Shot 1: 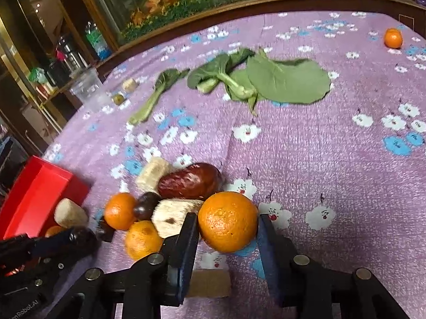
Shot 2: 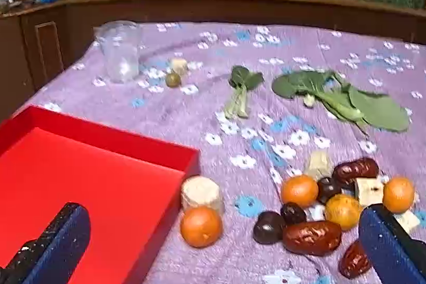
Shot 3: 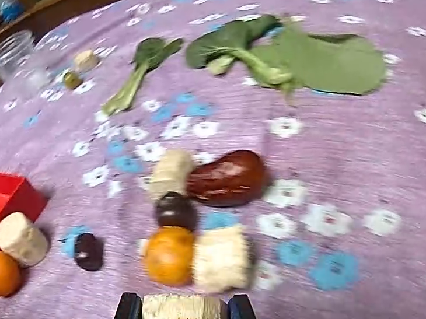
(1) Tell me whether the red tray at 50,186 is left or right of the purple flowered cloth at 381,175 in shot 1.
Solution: left
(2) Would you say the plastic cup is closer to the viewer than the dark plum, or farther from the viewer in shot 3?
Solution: farther
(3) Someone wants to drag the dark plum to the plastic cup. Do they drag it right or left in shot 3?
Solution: left
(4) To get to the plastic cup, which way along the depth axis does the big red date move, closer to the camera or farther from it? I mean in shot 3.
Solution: farther
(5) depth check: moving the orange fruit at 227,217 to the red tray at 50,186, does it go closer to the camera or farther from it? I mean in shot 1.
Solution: farther
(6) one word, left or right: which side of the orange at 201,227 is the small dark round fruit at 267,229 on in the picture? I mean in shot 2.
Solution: right
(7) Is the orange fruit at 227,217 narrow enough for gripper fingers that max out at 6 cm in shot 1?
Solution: yes
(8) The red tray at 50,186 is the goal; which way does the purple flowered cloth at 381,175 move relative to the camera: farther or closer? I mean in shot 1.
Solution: farther
